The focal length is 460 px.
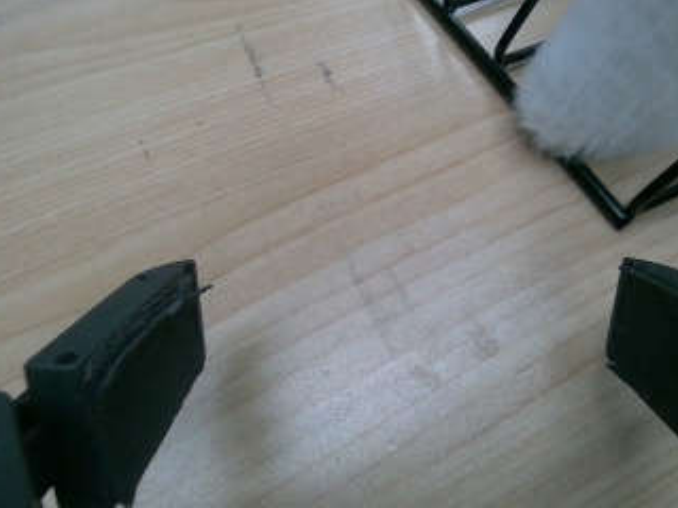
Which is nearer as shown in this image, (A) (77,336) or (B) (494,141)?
(A) (77,336)

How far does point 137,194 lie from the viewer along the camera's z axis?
0.143 metres

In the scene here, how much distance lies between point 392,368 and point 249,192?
6.7 cm

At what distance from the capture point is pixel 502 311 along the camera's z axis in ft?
0.383

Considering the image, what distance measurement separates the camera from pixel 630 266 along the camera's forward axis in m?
0.085

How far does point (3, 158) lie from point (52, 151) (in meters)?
0.016

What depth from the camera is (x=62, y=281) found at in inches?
5.22

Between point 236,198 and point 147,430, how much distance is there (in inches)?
3.13

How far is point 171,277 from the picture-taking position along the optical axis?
0.083 m

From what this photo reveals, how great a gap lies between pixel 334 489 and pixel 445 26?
15.1 centimetres

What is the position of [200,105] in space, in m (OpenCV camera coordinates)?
(-0.046, -0.050, 0.156)

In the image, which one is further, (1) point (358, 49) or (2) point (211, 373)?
(1) point (358, 49)

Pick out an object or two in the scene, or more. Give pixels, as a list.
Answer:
- hat [670,71]

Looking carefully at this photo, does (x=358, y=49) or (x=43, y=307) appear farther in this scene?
(x=358, y=49)

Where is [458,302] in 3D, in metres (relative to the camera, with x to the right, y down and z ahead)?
(0.031, 0.013, 0.119)

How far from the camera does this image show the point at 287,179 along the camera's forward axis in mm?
140

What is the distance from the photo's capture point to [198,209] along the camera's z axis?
0.139m

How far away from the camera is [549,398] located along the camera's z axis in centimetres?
10.7
